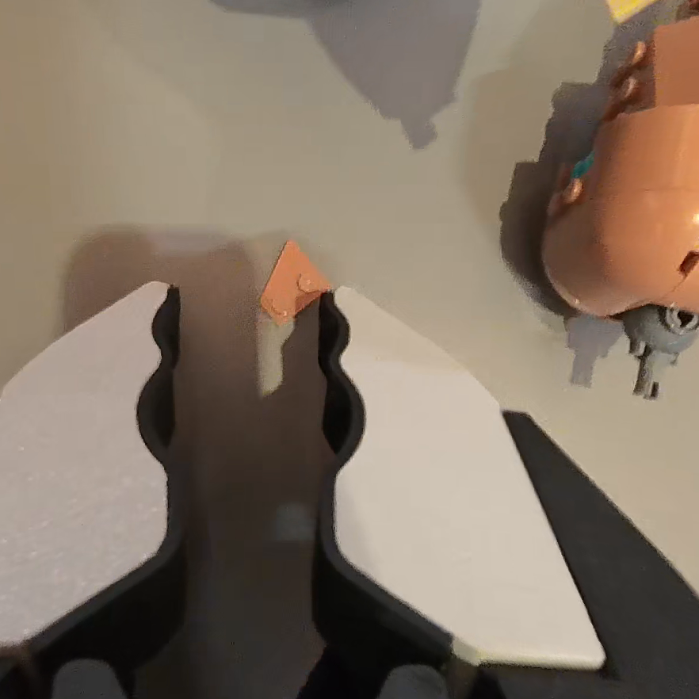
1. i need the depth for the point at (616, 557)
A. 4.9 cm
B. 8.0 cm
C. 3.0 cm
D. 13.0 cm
B. 8.0 cm
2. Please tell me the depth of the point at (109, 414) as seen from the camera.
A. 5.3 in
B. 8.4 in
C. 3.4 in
C. 3.4 in
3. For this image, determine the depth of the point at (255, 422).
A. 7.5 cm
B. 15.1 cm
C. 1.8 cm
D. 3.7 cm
B. 15.1 cm
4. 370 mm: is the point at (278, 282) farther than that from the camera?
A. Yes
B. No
B. No
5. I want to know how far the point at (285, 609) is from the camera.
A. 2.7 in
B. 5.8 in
B. 5.8 in
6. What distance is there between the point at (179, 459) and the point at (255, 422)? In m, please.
0.020 m
